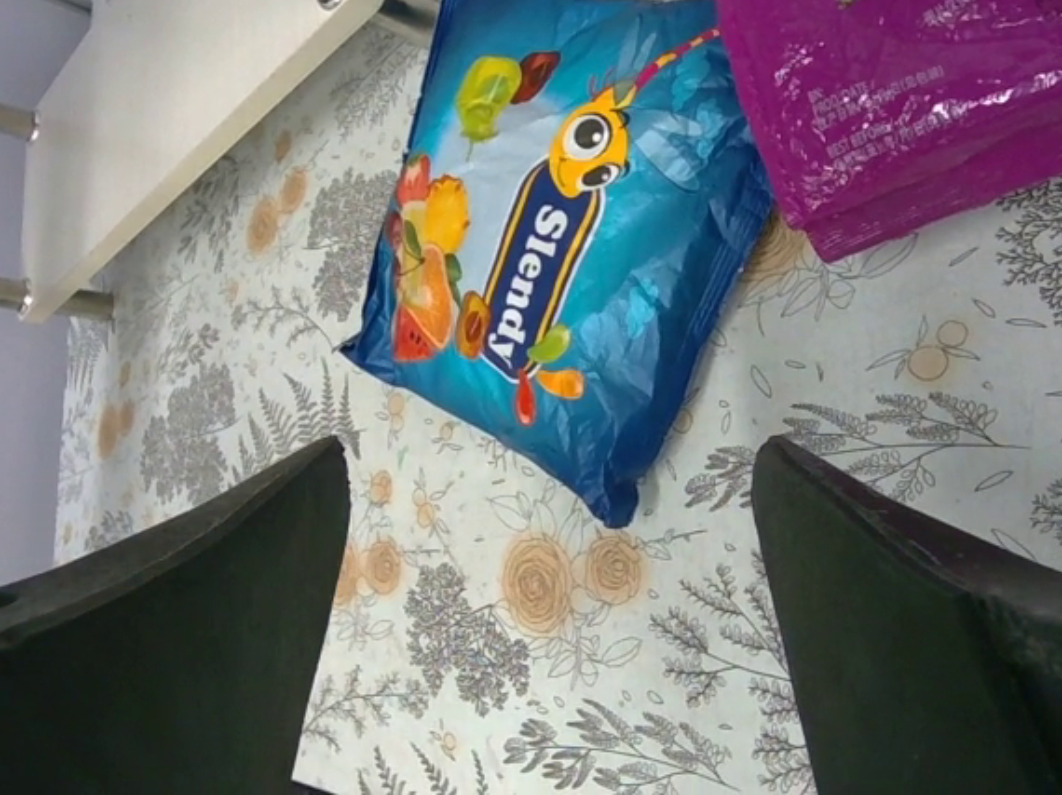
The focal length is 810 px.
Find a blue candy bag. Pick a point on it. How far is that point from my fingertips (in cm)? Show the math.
Where the fingertips would meet: pixel (549, 457), depth ~ 14.9 cm
Blue candy bag: pixel (582, 207), depth ~ 29.2 cm
Ahead = object depth - fingertip depth = 29.2 - 14.9 = 14.3 cm
Right of the fingertips ~ 1.1 cm
Down from the fingertips ~ -7.3 cm
Straight-line distance = sqrt(ahead**2 + right**2 + down**2) = sqrt(14.3**2 + 1.1**2 + (-7.3)**2) = 16.1 cm
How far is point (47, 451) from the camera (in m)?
0.77
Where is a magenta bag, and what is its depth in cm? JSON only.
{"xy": [977, 41], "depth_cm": 18.3}
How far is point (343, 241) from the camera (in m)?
0.47
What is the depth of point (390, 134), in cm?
44.4
